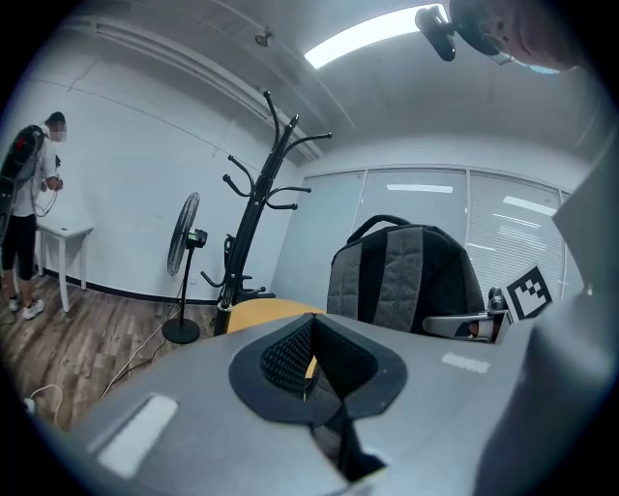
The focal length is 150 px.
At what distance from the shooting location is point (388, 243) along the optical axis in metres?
0.235

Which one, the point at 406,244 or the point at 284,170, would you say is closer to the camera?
the point at 406,244

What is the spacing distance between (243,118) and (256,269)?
2.218m

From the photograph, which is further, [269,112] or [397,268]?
[269,112]

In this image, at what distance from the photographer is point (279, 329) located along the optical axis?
8.2 cm

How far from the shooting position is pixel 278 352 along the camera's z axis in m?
0.067

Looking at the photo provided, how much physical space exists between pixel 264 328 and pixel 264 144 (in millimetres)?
2528

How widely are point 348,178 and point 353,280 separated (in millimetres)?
1756

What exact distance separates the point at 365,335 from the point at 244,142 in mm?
2423

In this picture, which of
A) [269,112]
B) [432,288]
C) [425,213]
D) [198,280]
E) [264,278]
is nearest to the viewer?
[432,288]

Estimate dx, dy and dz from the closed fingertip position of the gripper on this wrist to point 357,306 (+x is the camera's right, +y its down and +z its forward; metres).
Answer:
(0.073, 0.051, 0.126)

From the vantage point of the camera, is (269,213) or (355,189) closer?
(355,189)

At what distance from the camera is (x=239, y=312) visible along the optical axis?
80.5cm

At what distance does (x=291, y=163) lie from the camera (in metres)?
2.278

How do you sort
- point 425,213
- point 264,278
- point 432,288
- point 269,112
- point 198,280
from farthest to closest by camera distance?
point 264,278 → point 198,280 → point 269,112 → point 425,213 → point 432,288

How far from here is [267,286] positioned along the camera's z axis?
2.191 metres

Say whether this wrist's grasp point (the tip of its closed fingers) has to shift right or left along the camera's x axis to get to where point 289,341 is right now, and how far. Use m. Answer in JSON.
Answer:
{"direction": "left", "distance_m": 0.020}

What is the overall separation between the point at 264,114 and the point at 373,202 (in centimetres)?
171.6

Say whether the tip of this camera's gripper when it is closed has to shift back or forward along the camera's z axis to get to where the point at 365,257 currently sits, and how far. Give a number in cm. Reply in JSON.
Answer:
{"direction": "forward", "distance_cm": 15.4}

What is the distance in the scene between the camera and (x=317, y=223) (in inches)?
73.57

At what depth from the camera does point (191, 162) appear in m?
1.300

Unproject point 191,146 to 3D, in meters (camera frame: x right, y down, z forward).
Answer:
(-1.423, -1.194, 1.254)

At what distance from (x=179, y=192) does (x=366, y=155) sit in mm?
2295

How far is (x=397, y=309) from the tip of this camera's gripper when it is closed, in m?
0.147

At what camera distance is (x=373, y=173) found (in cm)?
149.0

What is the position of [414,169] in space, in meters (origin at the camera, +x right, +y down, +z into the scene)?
(1.046, -0.782, 1.191)

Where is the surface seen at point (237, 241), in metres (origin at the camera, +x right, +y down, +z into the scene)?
(-0.232, -0.015, 0.433)
